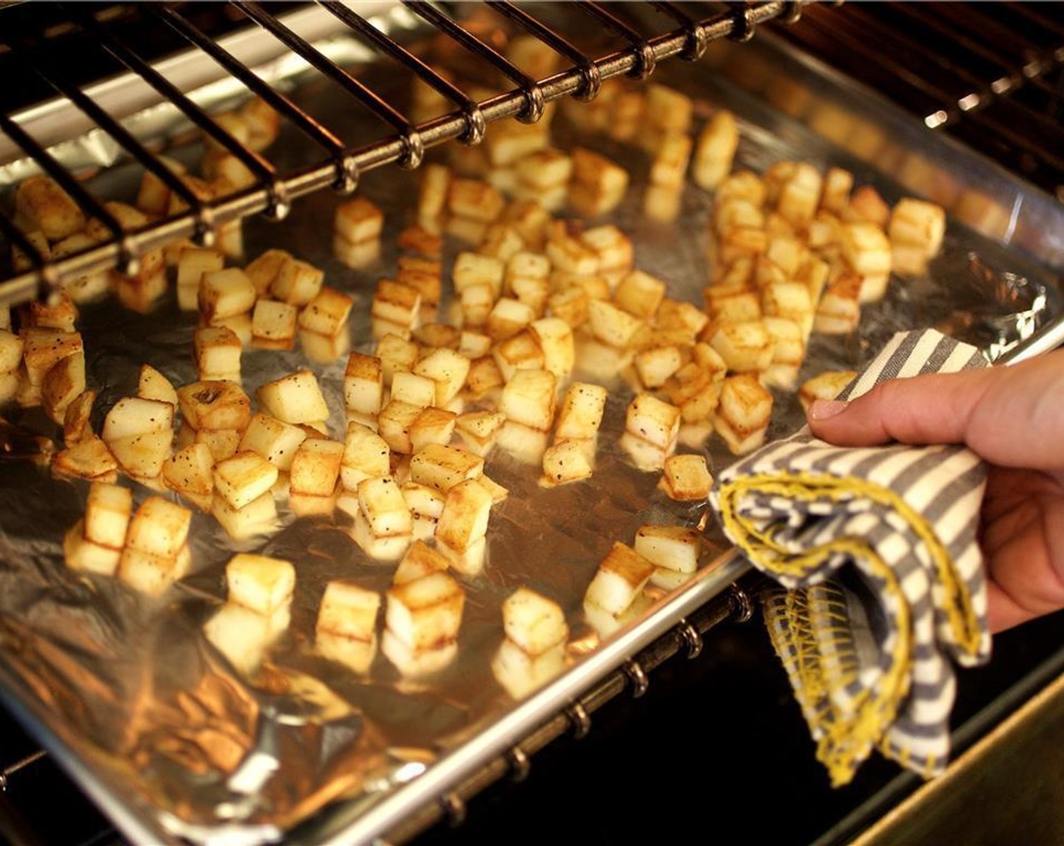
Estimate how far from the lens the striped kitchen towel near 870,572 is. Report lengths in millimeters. 1012 mm
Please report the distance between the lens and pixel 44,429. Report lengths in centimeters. 117.3 cm
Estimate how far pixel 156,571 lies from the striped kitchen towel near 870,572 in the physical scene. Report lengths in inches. 15.1 in
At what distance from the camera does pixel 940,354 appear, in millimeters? 1205 mm
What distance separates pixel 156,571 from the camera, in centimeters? 109.9 cm
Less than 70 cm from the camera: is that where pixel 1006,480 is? No
